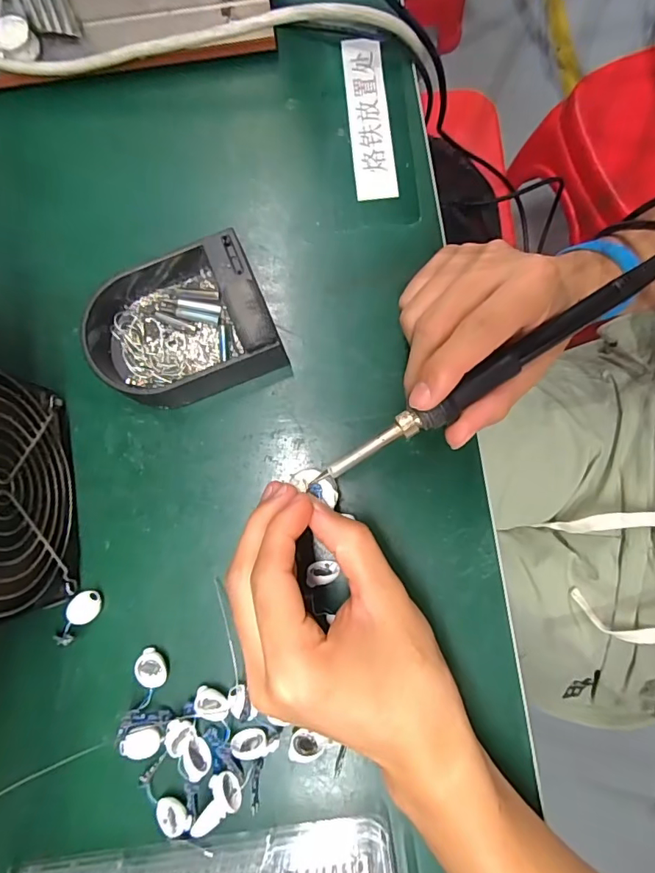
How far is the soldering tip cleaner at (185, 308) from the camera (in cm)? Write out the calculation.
Opposite edges: (89, 363), (261, 292)
Real size ≈ 10.6 cm
Apparent size = √((261 - 89)² + (363 - 292)²) = 186 px
Focal length ≈ 490 px
Distance from the camera = focal length × real size / apparent size = 490 × 10.6 / 186 = 27.9 cm
